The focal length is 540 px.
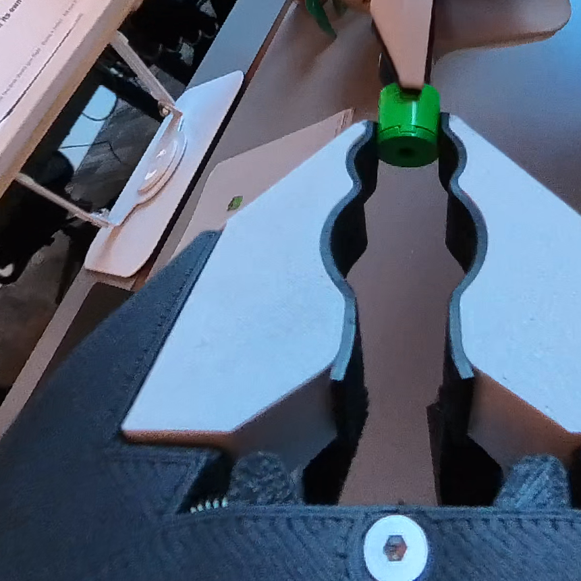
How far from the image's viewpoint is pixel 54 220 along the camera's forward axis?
2.591 m

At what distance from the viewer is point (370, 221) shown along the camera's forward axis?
296 millimetres

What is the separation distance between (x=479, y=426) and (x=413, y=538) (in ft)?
0.073

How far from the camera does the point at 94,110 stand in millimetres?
3080

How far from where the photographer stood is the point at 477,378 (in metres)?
0.070

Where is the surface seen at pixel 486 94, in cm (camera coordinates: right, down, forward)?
(10.3, -10.3, 25.9)

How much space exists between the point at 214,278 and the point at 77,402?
0.079 ft

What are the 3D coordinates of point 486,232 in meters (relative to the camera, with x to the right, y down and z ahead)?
(0.034, -0.010, 0.089)

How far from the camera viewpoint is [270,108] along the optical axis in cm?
46.1

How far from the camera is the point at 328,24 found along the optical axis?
0.422m

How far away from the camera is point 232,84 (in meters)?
0.548

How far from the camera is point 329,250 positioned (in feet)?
0.306

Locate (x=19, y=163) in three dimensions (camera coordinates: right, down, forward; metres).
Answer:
(-0.199, -0.104, 0.458)

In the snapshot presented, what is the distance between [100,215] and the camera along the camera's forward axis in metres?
0.590
